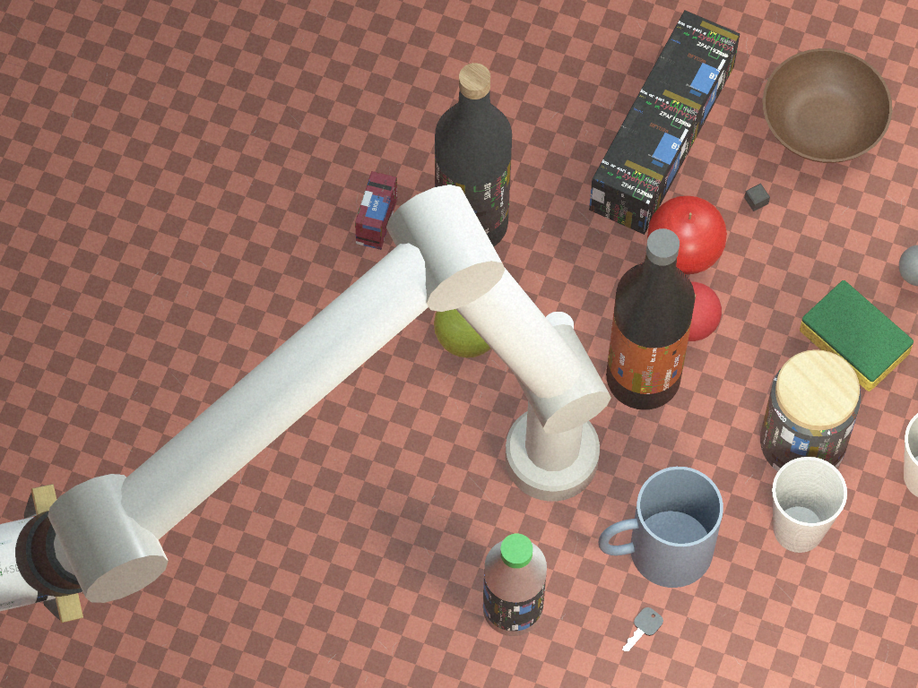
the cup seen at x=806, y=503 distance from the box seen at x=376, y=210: 1.7 feet
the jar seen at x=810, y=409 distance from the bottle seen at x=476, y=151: 1.3 feet
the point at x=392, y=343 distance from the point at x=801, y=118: 1.6 feet
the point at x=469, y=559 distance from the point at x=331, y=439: 0.6 feet
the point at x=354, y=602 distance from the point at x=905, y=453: 1.8 feet
